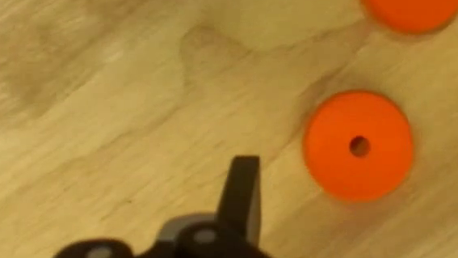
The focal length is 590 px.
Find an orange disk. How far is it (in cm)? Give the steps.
Pixel: (356, 133)
Edges: (304, 146), (413, 146)
Apparent size = 413 - 304 = 109 px
Actual size ~ 3.6 cm
Distance = focal length * actual size / apparent size = 590 * 3.6 / 109 = 19.5 cm
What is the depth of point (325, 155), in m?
0.193
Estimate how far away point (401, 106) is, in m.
0.205
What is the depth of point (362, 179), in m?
0.195
